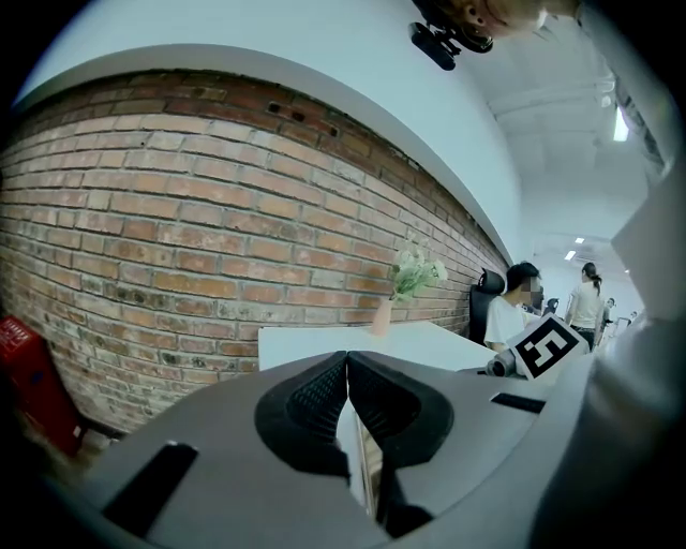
| the spot at (228, 171) z distance from camera (inches) | 12.2 |
| the spot at (197, 327) z distance from camera (inches) | 13.0 |
| distance from camera to the spot at (456, 226) (inches) | 31.9 |
| the spot at (355, 141) depth (inches) | 17.7 |
| front-most of the spot at (219, 206), the spot at (313, 219) | spot at (219, 206) |
| distance the spot at (197, 327) to the spot at (313, 219) (inches) | 17.1 |
